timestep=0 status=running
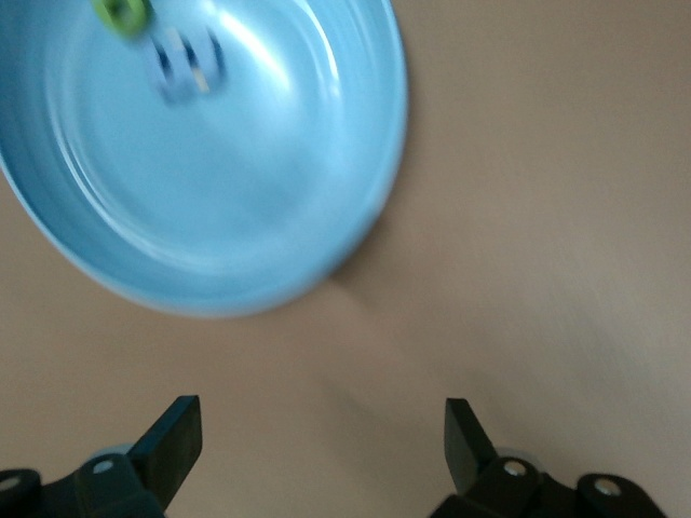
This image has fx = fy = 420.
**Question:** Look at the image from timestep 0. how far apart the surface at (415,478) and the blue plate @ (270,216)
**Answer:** approximately 0.177 m

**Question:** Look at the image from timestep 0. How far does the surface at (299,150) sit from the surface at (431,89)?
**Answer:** approximately 0.069 m

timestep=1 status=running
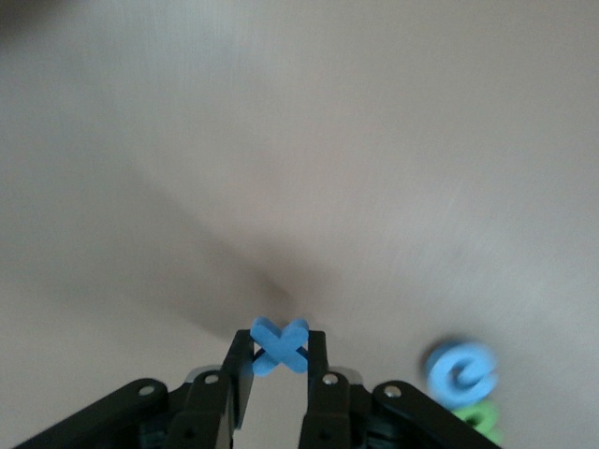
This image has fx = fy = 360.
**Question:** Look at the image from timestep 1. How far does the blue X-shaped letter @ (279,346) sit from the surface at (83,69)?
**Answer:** approximately 0.143 m

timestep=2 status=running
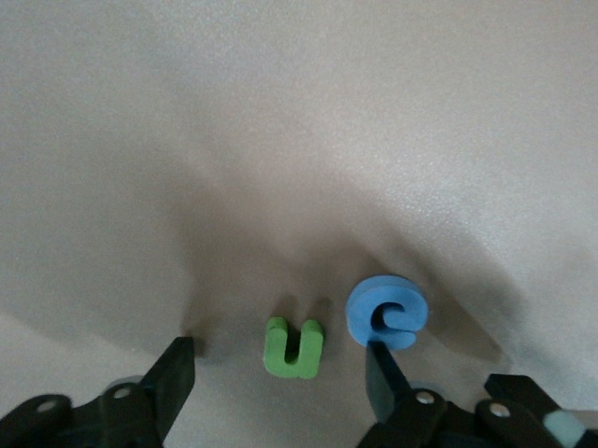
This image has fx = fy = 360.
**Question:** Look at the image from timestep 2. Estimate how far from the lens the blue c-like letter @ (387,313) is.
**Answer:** approximately 0.136 m

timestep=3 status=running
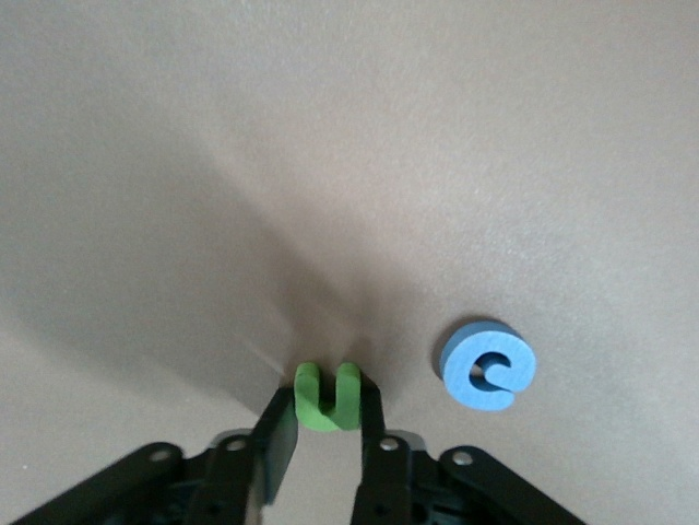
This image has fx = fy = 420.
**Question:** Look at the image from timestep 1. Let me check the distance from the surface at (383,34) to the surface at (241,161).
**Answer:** approximately 0.081 m

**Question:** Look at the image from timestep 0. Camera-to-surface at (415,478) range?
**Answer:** approximately 0.251 m

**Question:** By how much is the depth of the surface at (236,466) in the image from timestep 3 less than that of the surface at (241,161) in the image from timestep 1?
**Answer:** 0.056 m

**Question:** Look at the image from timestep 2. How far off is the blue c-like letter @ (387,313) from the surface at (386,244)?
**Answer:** approximately 0.026 m

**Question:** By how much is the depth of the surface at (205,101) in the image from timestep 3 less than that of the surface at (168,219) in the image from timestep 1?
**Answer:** 0.042 m

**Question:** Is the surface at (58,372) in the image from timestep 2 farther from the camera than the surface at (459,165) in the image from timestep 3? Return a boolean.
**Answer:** true

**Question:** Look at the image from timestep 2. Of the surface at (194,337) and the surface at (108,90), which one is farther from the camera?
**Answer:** the surface at (194,337)

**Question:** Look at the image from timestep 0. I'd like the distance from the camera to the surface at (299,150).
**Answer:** approximately 0.204 m

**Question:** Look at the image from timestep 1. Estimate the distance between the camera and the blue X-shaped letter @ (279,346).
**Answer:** approximately 0.150 m

